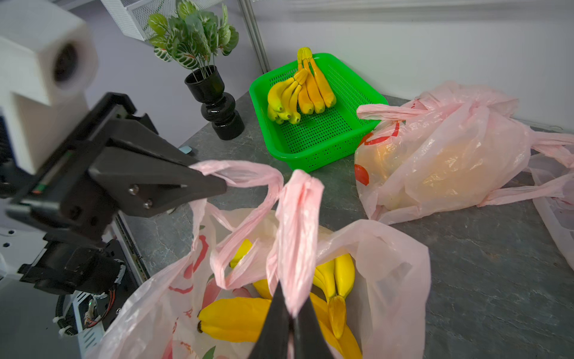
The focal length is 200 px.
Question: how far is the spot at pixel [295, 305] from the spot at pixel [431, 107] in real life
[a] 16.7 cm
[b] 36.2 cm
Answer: b

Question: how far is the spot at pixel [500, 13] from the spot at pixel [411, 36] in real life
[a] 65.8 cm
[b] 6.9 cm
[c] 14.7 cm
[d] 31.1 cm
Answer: c

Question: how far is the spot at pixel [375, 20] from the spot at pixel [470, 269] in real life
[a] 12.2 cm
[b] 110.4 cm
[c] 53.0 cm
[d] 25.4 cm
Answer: c

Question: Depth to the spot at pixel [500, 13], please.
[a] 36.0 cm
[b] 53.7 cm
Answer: a

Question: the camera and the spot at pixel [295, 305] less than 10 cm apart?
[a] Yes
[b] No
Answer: a

